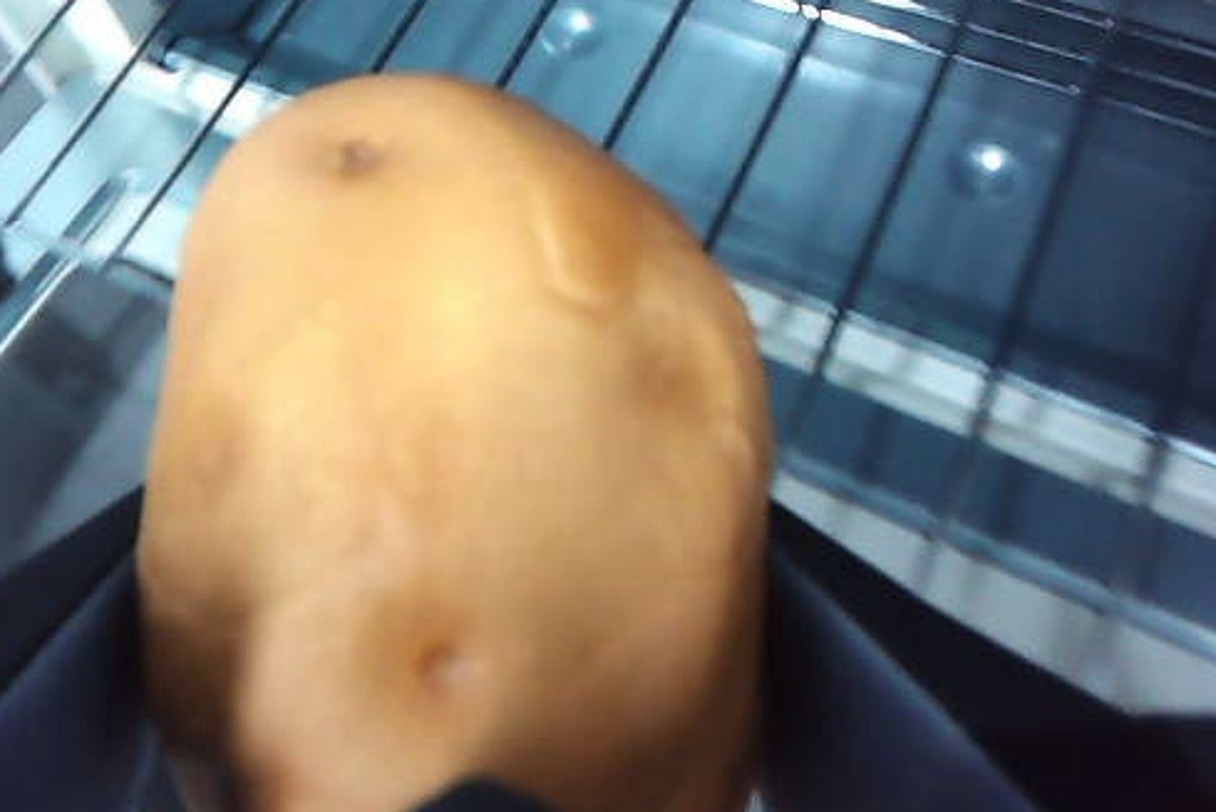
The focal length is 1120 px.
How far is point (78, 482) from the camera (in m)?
0.260
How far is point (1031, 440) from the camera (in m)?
0.196
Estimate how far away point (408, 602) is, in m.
0.078
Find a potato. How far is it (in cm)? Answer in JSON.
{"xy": [452, 522], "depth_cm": 8.0}
